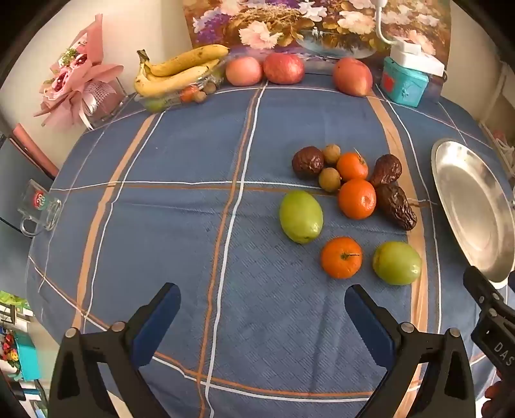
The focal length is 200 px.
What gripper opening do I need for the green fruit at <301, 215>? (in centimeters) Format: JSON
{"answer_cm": 3.7}
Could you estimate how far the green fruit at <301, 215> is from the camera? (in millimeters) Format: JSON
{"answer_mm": 159}
